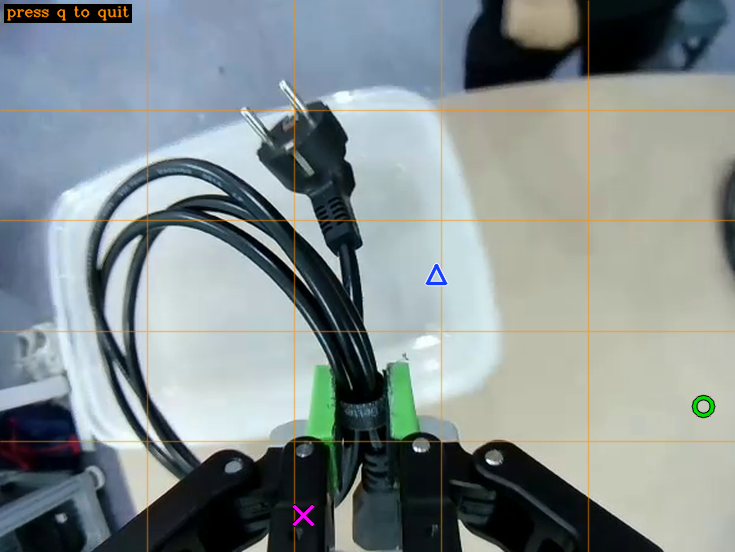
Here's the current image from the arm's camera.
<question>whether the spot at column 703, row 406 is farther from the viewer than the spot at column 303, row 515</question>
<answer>Yes</answer>
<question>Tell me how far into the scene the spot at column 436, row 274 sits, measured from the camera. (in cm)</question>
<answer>39.6 centimeters</answer>
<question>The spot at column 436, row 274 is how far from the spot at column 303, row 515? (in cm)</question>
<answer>32.5 centimeters</answer>
